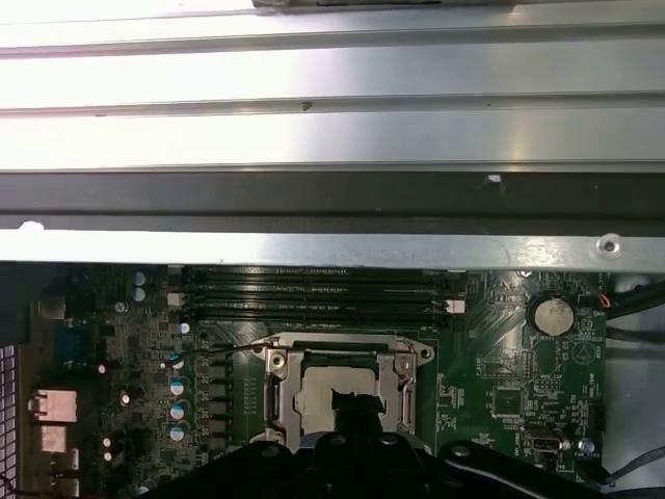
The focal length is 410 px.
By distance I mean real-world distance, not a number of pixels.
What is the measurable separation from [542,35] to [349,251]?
241 millimetres

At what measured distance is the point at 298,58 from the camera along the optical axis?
0.26 meters

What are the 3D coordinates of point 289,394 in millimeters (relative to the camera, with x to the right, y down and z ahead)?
(-23, 77, 229)

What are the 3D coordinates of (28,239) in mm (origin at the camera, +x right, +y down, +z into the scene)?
(-64, -3, 86)

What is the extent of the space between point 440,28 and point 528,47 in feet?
0.18

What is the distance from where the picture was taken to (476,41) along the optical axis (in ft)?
0.81

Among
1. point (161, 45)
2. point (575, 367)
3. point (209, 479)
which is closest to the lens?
point (209, 479)

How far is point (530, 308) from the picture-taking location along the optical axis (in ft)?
0.74

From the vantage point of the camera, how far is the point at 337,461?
101 mm

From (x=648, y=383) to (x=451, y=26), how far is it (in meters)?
0.24

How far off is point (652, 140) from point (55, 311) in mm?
349

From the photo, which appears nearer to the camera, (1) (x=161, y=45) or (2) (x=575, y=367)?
(2) (x=575, y=367)

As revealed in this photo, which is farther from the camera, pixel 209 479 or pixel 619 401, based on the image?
pixel 619 401

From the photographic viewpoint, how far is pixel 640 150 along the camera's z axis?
0.24 m

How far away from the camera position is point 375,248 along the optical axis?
0.265 feet

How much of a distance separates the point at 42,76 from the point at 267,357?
0.23 metres

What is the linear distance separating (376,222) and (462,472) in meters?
0.07

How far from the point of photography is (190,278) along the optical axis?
0.23 m

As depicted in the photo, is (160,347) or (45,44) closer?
(160,347)

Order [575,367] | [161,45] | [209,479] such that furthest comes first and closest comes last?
[161,45] > [575,367] > [209,479]

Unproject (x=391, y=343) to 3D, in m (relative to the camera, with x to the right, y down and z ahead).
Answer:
(0.034, 0.049, 0.230)

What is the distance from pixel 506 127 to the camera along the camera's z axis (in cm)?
24.5

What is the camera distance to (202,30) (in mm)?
259
